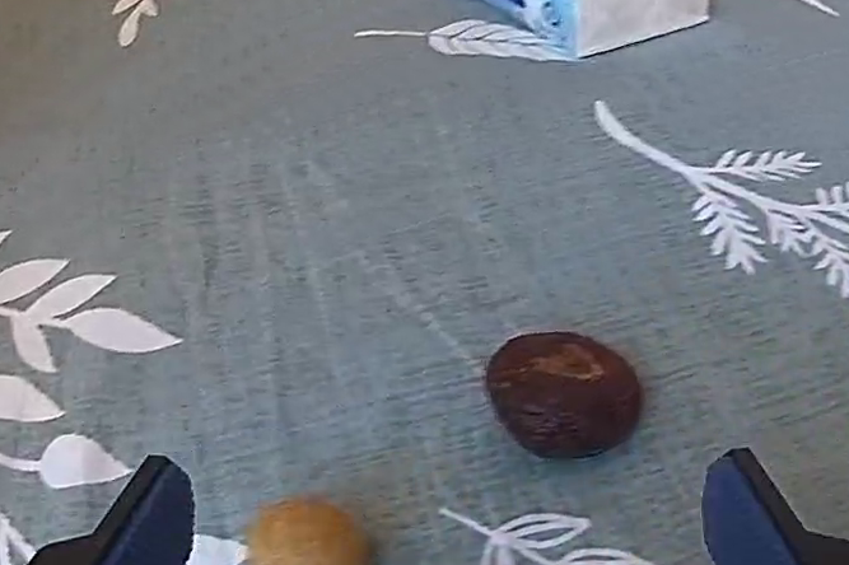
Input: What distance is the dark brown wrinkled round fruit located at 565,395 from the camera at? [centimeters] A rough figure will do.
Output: 19 cm
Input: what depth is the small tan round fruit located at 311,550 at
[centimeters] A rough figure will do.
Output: 16 cm
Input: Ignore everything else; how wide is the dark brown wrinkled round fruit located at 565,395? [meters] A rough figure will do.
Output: 0.04 m
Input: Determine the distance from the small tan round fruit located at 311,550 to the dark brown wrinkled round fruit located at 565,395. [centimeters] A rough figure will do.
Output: 7 cm
